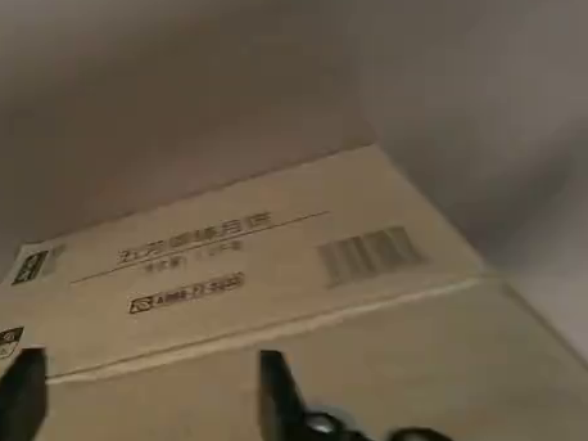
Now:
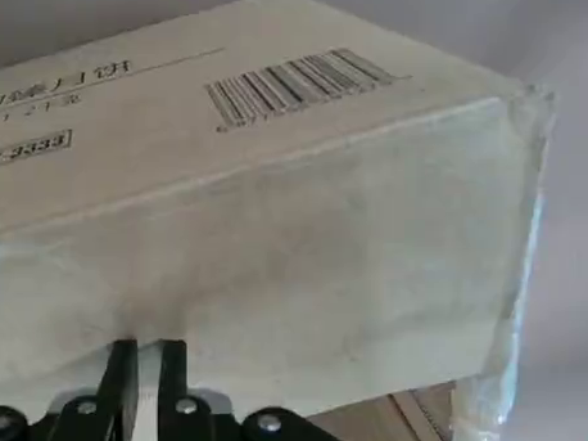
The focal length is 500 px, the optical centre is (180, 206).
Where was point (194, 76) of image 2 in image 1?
[317, 234]
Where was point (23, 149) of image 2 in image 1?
[217, 285]
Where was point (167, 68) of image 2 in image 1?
[299, 223]
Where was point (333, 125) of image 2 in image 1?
[396, 292]
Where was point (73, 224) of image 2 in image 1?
[260, 339]
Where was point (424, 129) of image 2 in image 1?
[446, 299]
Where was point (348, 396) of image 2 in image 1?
hidden
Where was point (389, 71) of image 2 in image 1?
[435, 251]
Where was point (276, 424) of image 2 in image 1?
on the gripper
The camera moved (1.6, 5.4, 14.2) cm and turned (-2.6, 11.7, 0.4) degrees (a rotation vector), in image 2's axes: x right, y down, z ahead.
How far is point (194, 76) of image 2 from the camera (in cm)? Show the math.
In image 1: (317, 234)
Lens distortion: small
With the camera's turn undone = (317, 234) rotated by (2.6, -11.7, -0.4) degrees = (212, 210)
Disparity in y = 210 - 76 = 134 px
Pixels from centre = 210 - 206 = 4 px
Depth = (focal length * move down - pixels from centre * move ahead) / disparity = (500 * 5.4 - 4 * 14.2) / 134 = (2700 - 56.8) / 134 = 2643.2 / 134 = 19.7 cm
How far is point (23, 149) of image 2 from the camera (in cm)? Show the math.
In image 1: (217, 285)
Lens distortion: small
With the camera's turn undone = (217, 285) rotated by (2.6, -11.7, -0.4) degrees = (115, 262)
Disparity in y = 262 - 149 = 113 px
Pixels from centre = 262 - 206 = 56 px
Depth = (focal length * move down - pixels from centre * move ahead) / disparity = (500 * 5.4 - 56 * 14.2) / 113 = (2700 - 795.2) / 113 = 1904.8 / 113 = 16.9 cm
